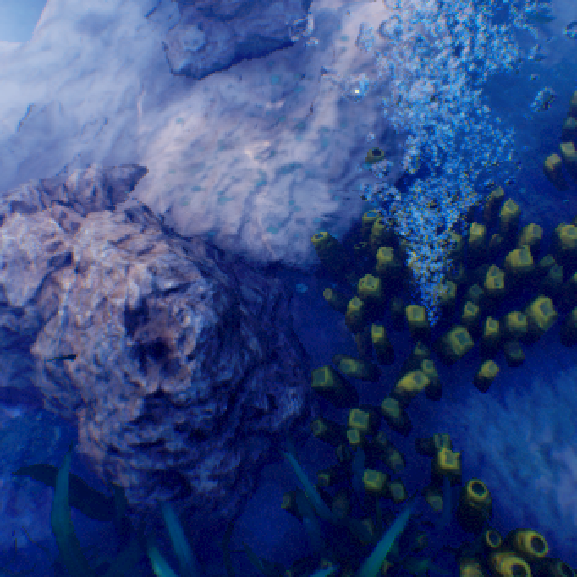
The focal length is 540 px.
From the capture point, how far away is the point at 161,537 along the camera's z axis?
149 inches

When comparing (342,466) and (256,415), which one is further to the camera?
(342,466)

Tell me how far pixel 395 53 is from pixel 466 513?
3454 mm

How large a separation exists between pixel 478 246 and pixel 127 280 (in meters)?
2.45

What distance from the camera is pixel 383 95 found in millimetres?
4391

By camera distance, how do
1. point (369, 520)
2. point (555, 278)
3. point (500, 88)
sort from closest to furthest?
point (369, 520)
point (555, 278)
point (500, 88)

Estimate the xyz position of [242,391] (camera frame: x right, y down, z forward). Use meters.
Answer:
(-0.29, 0.60, 3.45)

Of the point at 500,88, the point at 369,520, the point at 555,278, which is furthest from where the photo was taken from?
the point at 500,88

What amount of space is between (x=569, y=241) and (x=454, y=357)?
1.10 meters

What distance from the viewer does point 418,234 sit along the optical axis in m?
4.18

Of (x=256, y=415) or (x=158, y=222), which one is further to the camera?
(x=158, y=222)

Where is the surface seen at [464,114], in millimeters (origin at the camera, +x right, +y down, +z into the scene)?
(1695, -1710, 5109)

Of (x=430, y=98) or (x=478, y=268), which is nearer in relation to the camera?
(x=478, y=268)

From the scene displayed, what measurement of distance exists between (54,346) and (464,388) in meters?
2.87

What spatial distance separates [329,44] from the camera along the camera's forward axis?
4859mm

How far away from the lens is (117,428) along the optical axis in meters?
3.37

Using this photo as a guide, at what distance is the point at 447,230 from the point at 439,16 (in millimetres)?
1934

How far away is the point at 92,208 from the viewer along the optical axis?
4.37m

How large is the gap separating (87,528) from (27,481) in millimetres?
612

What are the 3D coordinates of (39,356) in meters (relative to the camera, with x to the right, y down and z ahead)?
(-1.76, 0.45, 3.85)

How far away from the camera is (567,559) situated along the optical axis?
3602 millimetres

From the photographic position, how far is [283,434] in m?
3.88

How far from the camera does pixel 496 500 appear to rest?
379cm
